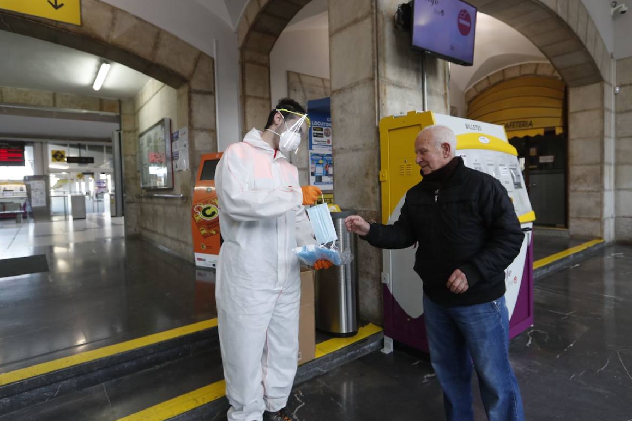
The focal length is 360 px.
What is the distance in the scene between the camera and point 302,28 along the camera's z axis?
5866 mm

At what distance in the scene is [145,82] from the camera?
6.95 meters

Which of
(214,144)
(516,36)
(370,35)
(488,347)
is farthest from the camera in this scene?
(516,36)

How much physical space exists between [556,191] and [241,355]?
8779mm

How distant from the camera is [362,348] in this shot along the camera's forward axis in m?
2.80

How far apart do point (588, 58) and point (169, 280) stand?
24.8ft

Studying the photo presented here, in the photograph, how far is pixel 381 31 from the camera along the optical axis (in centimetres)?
288

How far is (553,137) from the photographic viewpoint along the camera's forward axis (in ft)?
26.8

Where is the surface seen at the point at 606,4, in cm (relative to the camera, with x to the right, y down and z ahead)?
(548, -391, 668)

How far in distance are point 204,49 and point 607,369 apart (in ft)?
17.9

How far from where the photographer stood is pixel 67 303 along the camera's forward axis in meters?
3.48

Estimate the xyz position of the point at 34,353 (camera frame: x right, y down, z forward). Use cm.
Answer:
(-191, 97, 243)

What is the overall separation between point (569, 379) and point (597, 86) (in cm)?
657

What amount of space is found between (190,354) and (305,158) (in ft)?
12.3

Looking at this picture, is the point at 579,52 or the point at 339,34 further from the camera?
the point at 579,52

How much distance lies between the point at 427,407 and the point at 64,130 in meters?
14.8

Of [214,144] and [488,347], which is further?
[214,144]

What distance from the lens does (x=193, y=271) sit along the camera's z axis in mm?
4785

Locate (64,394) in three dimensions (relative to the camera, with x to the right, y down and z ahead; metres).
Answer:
(-1.54, 1.12, 2.20)

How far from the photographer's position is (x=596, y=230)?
6.81m

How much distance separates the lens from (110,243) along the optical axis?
7430mm

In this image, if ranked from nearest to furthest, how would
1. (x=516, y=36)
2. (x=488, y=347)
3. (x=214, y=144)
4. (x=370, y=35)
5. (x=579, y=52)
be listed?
(x=488, y=347) → (x=370, y=35) → (x=214, y=144) → (x=579, y=52) → (x=516, y=36)

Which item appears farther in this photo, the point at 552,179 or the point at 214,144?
the point at 552,179
